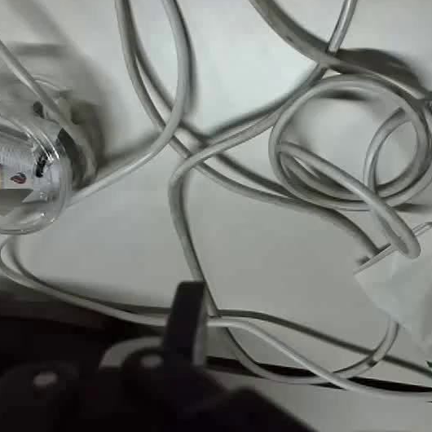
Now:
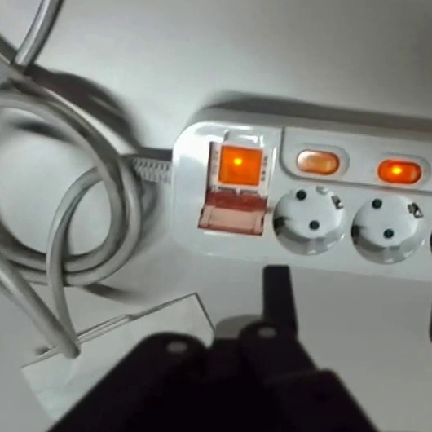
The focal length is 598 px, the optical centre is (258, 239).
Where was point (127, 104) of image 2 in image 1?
[413, 61]
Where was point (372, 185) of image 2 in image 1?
out of view
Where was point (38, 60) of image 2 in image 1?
[342, 44]
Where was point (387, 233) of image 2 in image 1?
out of view
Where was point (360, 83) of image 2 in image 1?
out of view
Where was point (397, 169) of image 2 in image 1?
out of view
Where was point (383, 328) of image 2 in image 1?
out of view
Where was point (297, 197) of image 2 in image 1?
out of view
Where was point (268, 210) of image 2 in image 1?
out of view
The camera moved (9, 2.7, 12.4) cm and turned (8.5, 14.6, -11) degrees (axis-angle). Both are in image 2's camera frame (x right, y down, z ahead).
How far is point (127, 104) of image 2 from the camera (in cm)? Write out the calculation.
Same point in image 1: (413, 61)
Lens distortion: small
Corrected for the turn = (413, 61) rotated by (-8.5, -14.6, 11) degrees = (276, 175)
Disparity in x = 276 - 127 = 149 px
Pixels from centre = 276 - 258 = 18 px
Depth = (focal length * move right - pixels from centre * move ahead) / disparity = (598 * 9 - 18 * 12.4) / 149 = (5382 - 223.2) / 149 = 5158.8 / 149 = 34.6 cm
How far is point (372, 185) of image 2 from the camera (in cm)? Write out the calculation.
Same point in image 1: out of view, so can't triangulate
Depth ~ 31.4 cm
